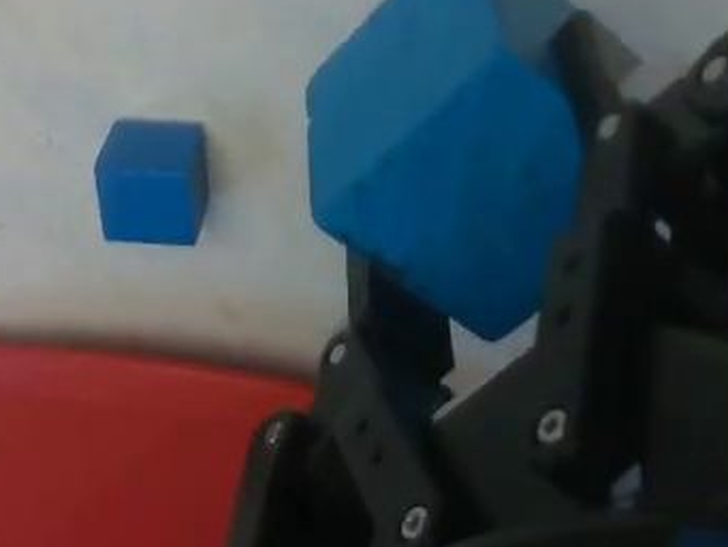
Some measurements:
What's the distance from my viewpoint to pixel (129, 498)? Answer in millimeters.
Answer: 511 millimeters
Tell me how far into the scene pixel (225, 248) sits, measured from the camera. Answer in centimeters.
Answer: 43.6 centimeters
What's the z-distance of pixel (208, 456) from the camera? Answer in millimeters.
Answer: 493 millimeters
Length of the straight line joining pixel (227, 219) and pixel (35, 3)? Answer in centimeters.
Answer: 9.0 centimeters
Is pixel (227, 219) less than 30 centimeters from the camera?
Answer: nope
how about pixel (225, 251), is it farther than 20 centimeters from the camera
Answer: yep
